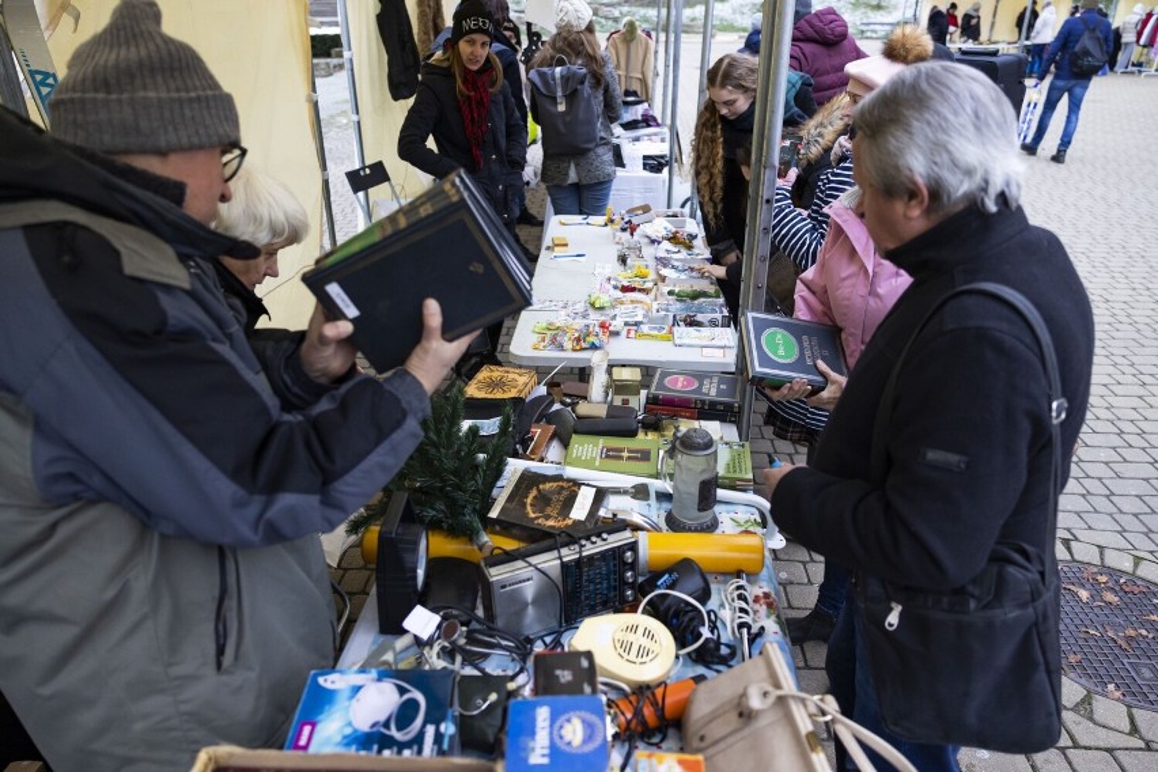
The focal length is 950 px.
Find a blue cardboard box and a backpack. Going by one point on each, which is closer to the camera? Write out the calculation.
Blue cardboard box: pixel (375, 712), depth ≈ 120.7 cm
Backpack: pixel (564, 109), depth ≈ 396.4 cm
Comparison: 120.7 < 396.4
Closer: blue cardboard box
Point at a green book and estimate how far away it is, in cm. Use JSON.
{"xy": [615, 454], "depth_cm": 194.8}
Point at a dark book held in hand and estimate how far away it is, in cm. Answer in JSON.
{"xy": [422, 269], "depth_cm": 129.4}
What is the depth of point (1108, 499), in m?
2.885
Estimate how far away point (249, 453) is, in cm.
114.2
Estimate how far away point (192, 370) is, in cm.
110.8
